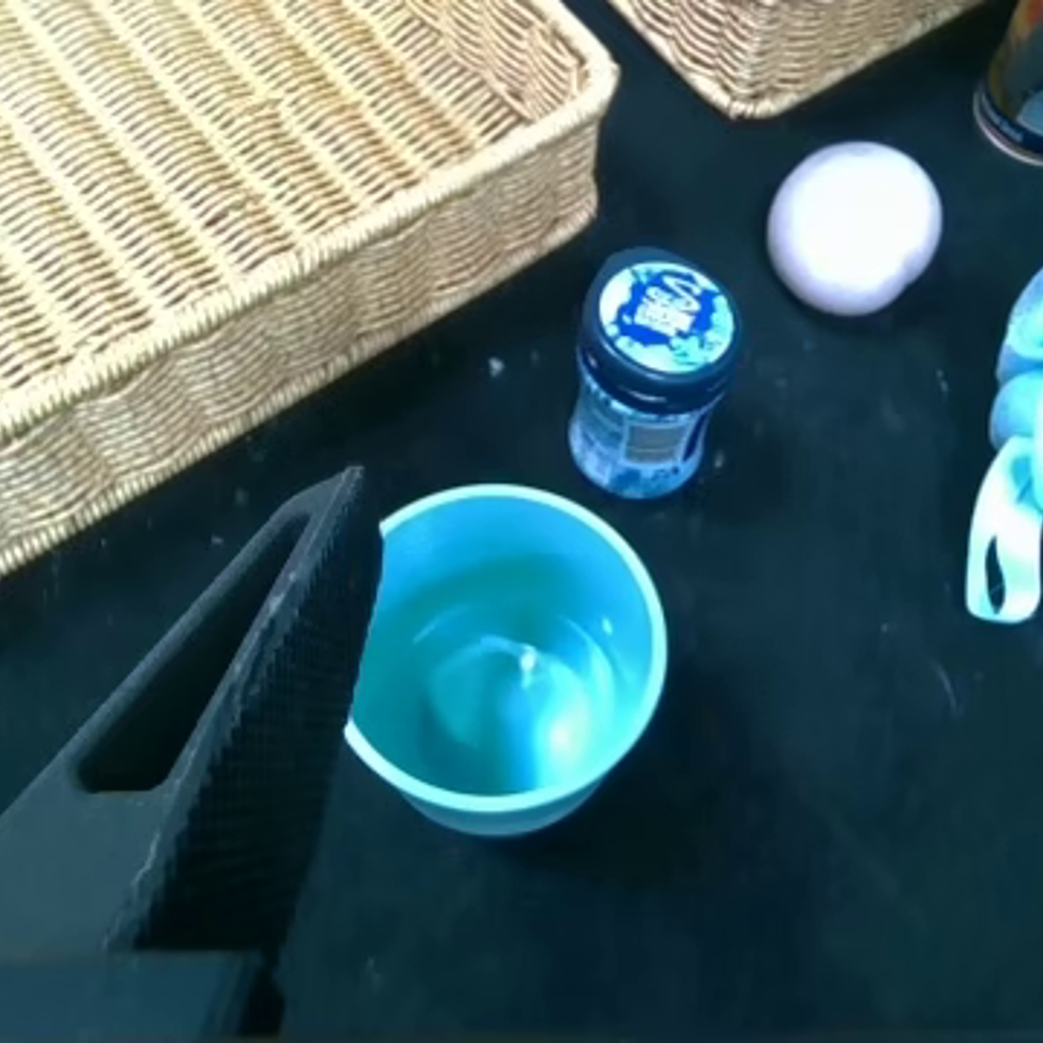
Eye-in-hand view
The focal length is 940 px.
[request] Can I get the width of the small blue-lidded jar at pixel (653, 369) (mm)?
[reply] 45 mm.
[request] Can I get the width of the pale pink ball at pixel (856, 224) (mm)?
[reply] 68 mm.
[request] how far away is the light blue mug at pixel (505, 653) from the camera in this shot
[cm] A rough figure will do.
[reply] 30 cm.
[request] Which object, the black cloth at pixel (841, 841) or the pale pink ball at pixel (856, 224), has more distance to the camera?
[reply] The pale pink ball.
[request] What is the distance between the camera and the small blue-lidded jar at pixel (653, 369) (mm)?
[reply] 272 mm.
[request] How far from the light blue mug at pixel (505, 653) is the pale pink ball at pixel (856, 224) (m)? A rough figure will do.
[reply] 0.21 m.
